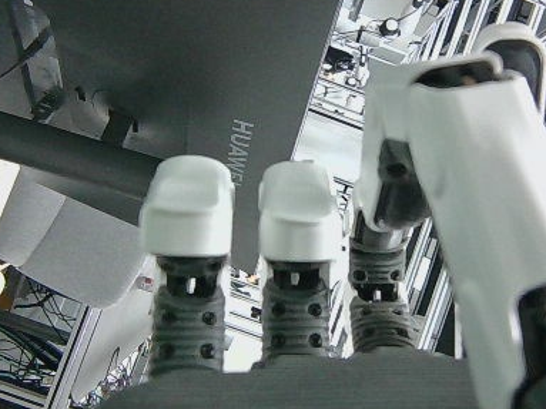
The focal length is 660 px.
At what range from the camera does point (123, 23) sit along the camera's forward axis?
20.82 inches

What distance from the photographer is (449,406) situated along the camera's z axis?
101mm

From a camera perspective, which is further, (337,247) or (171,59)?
(171,59)

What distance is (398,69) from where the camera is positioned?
0.402 feet

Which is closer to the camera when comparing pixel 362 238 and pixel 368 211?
pixel 368 211

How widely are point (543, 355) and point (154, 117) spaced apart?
1.806ft

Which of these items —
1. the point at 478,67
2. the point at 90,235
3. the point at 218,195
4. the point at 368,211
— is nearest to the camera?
the point at 478,67

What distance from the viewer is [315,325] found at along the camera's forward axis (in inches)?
7.24

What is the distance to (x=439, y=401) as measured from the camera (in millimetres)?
103

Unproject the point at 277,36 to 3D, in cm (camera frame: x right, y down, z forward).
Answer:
(0.3, -12.4, 48.4)

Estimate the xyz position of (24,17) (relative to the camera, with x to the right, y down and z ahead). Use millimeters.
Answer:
(-208, -157, 567)

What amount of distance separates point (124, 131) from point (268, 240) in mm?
445

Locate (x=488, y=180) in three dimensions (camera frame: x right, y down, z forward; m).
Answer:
(0.032, -0.004, 0.097)

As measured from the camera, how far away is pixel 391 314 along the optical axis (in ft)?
0.620

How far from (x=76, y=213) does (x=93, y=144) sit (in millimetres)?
1181

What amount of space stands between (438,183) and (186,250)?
84 millimetres

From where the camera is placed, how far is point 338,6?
44.6cm

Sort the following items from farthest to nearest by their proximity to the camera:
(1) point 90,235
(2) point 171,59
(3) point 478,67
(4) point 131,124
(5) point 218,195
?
(1) point 90,235
(4) point 131,124
(2) point 171,59
(5) point 218,195
(3) point 478,67

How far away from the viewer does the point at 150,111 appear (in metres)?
0.607

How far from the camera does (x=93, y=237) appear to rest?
1697 mm

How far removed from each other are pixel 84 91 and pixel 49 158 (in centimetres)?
8.2

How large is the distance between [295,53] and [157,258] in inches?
13.47

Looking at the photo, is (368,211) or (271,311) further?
(271,311)
